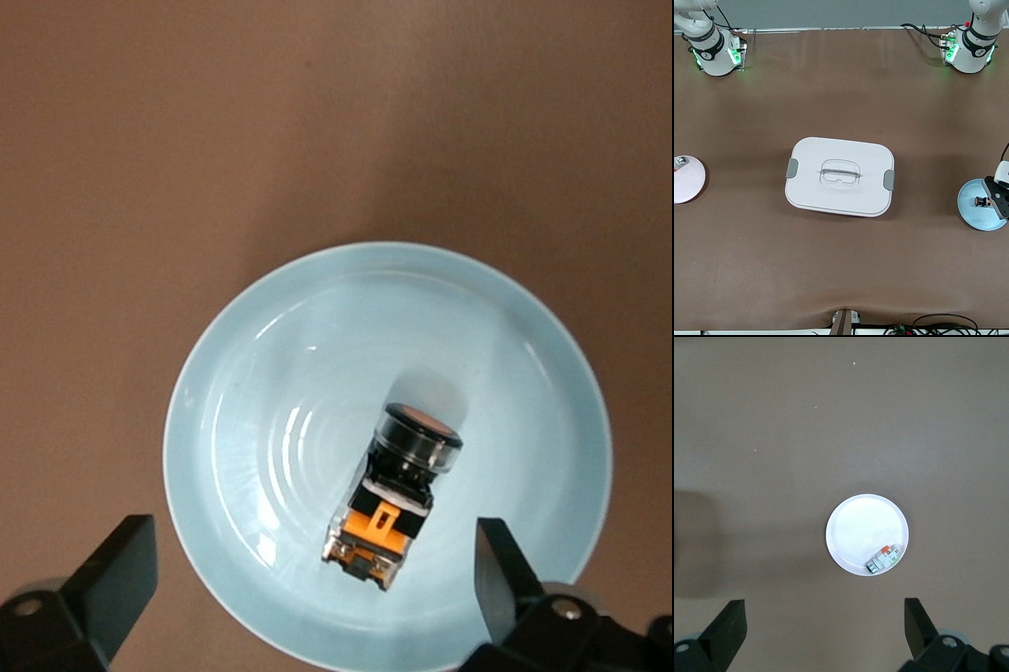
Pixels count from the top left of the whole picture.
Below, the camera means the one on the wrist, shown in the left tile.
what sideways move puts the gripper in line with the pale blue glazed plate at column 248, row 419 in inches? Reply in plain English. Maybe 1.4 inches to the left.
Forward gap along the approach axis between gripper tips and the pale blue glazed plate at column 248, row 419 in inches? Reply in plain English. 3.0 inches along the approach axis.
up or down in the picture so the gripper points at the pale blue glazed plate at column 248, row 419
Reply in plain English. Go up to aim at the pale blue glazed plate at column 248, row 419.
